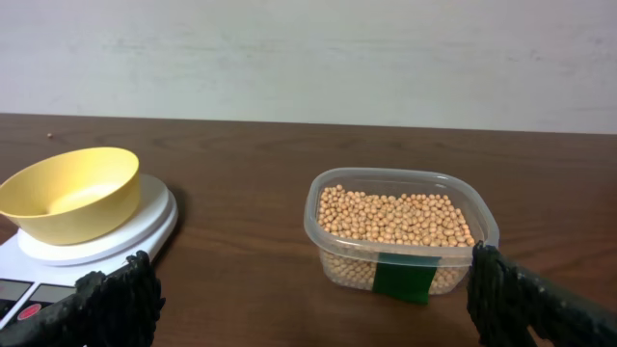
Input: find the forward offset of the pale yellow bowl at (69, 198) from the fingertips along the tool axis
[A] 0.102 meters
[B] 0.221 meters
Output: B
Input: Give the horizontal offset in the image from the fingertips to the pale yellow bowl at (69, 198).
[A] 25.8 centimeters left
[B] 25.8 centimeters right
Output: A
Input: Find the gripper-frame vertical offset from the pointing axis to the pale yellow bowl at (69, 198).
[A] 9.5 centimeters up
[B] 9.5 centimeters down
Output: B
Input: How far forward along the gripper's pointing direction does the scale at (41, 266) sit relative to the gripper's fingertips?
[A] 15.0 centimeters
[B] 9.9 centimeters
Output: A
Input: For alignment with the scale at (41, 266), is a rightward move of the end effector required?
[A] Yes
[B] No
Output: B
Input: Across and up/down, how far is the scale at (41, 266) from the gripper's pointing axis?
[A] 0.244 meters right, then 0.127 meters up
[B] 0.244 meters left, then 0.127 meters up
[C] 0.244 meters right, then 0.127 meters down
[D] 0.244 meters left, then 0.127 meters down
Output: D
